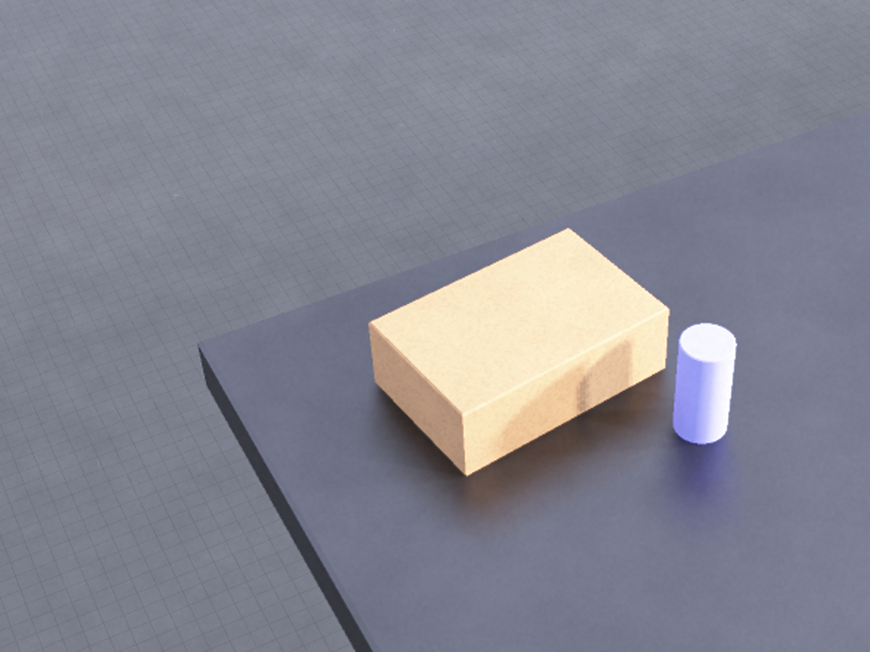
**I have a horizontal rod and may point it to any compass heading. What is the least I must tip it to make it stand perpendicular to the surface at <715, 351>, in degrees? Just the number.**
89

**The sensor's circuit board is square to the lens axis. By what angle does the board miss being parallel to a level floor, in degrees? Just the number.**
48

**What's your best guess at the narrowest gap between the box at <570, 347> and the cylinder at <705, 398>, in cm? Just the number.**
2

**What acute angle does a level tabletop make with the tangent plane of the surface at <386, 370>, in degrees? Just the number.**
90

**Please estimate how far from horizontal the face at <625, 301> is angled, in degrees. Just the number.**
0

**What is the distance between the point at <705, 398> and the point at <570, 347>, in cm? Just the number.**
6

